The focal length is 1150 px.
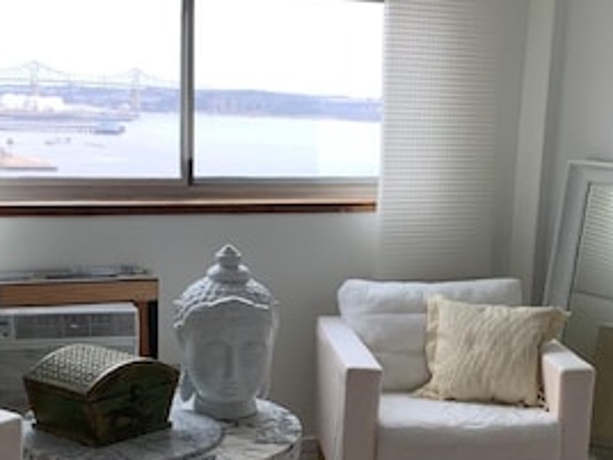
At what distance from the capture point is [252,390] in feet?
11.3

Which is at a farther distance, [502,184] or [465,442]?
[502,184]

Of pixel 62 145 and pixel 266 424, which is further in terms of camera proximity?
pixel 62 145

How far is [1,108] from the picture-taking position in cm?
421

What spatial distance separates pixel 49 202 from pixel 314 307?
1128 mm

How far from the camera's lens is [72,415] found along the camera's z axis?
319cm

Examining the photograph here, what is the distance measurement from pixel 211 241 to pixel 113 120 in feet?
1.90

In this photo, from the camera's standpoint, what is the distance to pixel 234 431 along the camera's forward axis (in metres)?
3.35

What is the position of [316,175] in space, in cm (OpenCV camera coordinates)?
(4, -22, 475)

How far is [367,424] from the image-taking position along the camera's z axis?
363 centimetres

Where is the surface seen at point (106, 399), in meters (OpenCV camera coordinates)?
(-0.55, 0.47, 3.17)

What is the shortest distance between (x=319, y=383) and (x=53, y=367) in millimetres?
1284

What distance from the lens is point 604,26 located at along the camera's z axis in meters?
4.56

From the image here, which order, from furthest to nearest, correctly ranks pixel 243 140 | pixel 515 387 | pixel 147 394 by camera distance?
pixel 243 140
pixel 515 387
pixel 147 394

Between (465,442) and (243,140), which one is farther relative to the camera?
(243,140)

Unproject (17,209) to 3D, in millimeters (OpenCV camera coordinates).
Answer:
(-1016, -68, 4103)

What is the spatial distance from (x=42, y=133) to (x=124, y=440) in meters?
1.49

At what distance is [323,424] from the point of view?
13.5 ft

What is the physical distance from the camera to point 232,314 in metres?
3.36

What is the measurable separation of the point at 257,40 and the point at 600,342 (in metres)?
1.78

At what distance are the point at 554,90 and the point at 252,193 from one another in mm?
1322

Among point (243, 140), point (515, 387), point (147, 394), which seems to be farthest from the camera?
point (243, 140)

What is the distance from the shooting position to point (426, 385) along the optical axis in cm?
409
